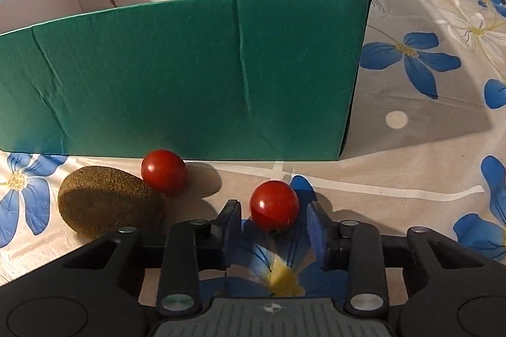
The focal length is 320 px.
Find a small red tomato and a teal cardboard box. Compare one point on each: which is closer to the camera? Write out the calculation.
Small red tomato: at (164, 173), depth ≈ 16.9 cm
Teal cardboard box: at (205, 35), depth ≈ 12.7 cm
Compare the depths: 12.7 < 16.9
Closer to the camera: teal cardboard box
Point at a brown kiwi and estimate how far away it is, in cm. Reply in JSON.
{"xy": [100, 200], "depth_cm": 14.4}
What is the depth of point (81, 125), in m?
0.173
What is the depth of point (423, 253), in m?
0.072
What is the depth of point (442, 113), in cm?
21.9
